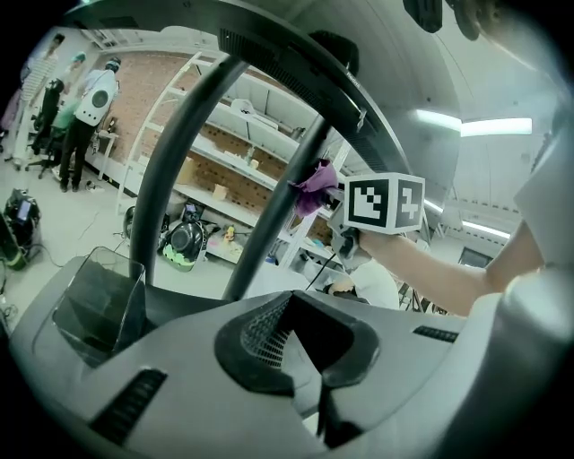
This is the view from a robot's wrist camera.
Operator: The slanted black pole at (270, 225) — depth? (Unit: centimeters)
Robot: 25.2 cm
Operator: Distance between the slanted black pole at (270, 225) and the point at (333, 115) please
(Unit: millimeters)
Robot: 207 mm
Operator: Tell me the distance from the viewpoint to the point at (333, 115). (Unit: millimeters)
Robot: 155 mm
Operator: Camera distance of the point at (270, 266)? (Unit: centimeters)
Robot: 121.8 cm
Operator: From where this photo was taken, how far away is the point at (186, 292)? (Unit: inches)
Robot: 31.1 in
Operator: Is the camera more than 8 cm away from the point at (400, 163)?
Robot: yes
